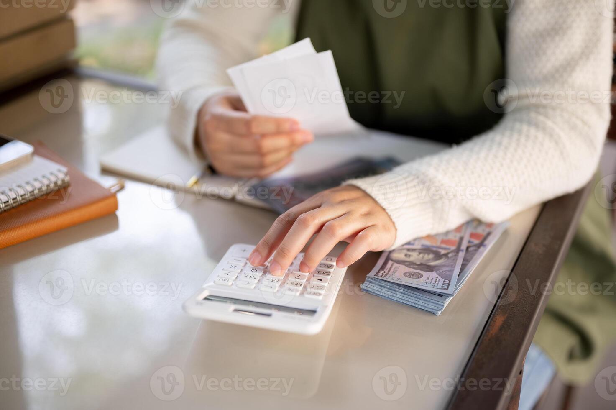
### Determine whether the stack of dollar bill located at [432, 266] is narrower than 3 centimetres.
no

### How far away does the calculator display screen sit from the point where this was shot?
Estimated at 63.0 centimetres.

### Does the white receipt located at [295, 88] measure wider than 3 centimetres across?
yes

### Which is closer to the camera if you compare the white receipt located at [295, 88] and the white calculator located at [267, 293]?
The white calculator is in front.

